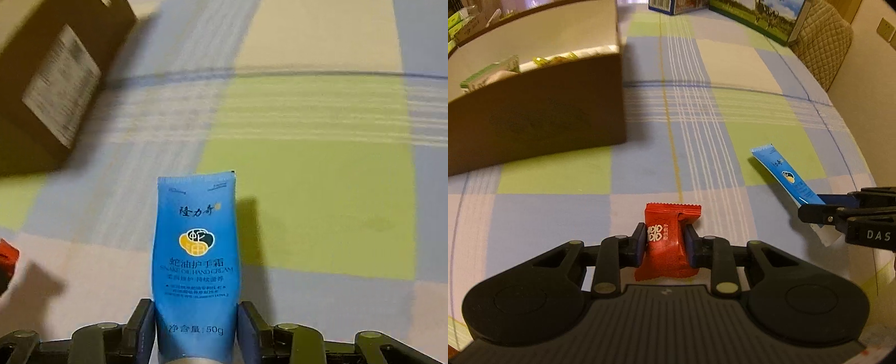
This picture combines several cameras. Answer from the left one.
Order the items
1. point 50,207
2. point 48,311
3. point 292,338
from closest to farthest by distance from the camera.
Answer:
point 292,338 → point 48,311 → point 50,207

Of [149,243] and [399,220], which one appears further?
[149,243]

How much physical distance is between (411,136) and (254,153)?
4.27 inches

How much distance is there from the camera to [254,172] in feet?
0.81

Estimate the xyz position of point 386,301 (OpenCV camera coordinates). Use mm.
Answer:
(84, 59, 174)

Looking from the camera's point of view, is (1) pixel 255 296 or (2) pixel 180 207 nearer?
(2) pixel 180 207

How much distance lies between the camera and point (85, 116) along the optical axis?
34.5cm

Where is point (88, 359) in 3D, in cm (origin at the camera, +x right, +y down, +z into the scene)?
(-2.9, 3.8, 7.3)

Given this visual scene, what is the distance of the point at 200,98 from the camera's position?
0.31m

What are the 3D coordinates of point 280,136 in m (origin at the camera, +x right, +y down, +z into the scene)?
(0.039, -0.031, 0.260)

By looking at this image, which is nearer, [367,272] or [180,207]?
[180,207]

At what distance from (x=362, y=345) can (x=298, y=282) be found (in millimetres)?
115

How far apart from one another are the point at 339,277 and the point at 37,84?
0.851ft

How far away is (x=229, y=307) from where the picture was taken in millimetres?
133

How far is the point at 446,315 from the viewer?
15.9 centimetres

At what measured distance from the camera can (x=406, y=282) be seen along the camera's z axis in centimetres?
17.7

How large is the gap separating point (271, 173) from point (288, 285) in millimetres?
78

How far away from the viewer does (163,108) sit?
31.6cm

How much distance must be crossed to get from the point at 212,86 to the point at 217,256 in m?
0.20

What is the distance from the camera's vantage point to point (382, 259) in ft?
0.62

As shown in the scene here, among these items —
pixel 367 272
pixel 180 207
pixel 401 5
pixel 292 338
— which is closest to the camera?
pixel 292 338

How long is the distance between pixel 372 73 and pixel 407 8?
4.56 inches

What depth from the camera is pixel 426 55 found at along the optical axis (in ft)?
0.90
